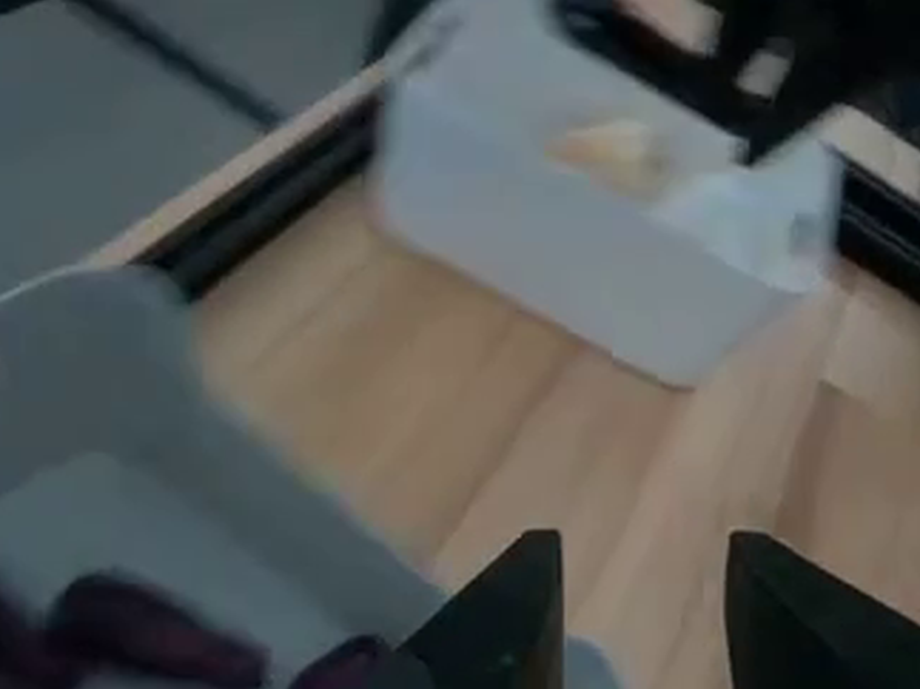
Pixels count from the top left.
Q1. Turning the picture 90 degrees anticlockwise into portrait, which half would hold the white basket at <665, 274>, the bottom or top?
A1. Top.

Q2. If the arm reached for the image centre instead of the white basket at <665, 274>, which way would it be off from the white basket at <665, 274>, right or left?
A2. Left.

